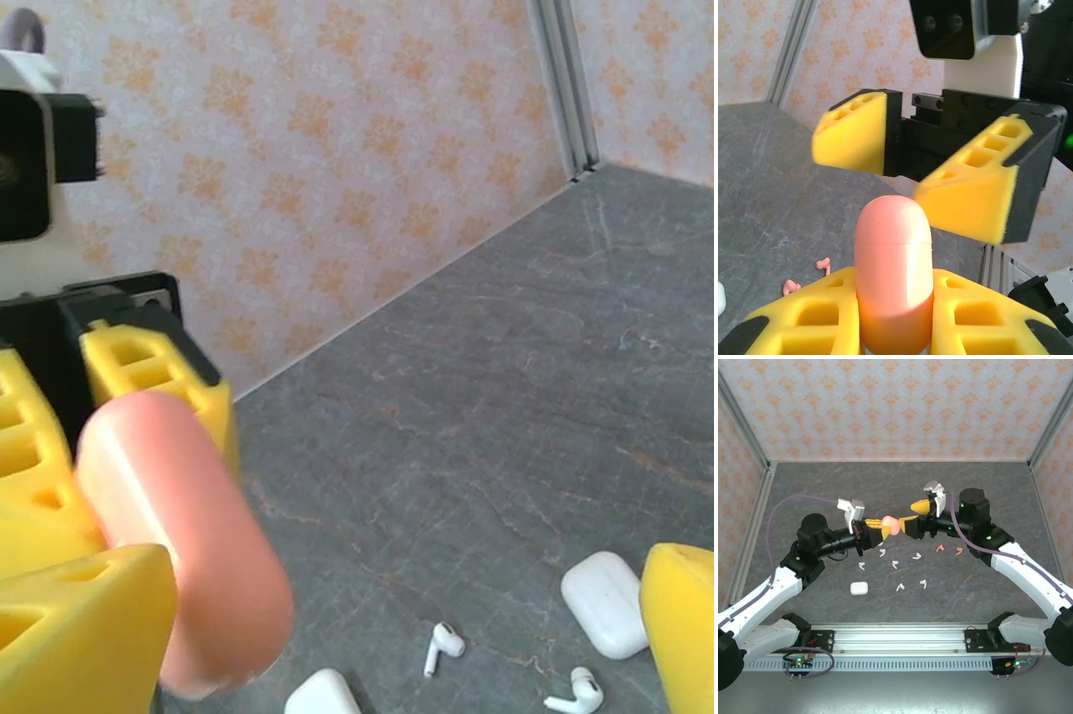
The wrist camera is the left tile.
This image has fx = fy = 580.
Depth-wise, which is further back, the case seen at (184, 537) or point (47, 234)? Point (47, 234) sits farther back.
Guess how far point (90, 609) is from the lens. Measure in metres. Depth: 0.074 metres.
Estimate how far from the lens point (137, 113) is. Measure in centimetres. Close to 61.7 centimetres.
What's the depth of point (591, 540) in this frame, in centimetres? Point (591, 540) sits about 38.2 centimetres away.
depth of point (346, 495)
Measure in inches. About 20.3 inches.
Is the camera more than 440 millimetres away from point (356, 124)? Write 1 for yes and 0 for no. 1
